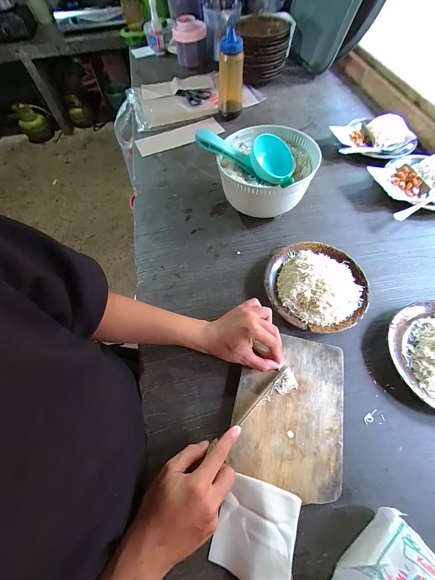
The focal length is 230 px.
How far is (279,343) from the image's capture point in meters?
0.364

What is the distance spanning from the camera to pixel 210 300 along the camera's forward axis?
0.453m

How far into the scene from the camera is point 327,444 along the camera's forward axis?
0.327m

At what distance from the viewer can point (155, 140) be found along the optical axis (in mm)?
706

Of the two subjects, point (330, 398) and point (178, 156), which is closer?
point (330, 398)

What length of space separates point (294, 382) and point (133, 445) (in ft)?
0.874

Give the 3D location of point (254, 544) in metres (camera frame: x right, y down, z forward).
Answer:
(0.046, 0.318, 0.287)

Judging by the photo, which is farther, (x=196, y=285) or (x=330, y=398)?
(x=196, y=285)

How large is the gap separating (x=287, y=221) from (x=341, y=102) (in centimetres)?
53.2

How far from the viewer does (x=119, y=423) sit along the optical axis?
0.354 metres

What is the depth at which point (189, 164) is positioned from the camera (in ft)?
2.188

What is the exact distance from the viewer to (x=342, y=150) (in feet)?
1.974

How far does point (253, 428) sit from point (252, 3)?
1.648 m

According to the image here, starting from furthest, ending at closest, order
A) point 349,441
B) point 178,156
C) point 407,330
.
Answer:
1. point 178,156
2. point 407,330
3. point 349,441

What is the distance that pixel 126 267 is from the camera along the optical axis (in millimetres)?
1708

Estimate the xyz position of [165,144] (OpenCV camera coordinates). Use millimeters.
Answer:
(-155, -435, 686)

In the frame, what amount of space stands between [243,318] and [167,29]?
54.19 inches

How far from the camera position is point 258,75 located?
82.1 cm

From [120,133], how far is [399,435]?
1748mm

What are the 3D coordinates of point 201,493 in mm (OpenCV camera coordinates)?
(-18, 221, 249)

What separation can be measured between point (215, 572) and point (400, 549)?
8.55 inches

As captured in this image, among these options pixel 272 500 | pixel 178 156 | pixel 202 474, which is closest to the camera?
pixel 202 474
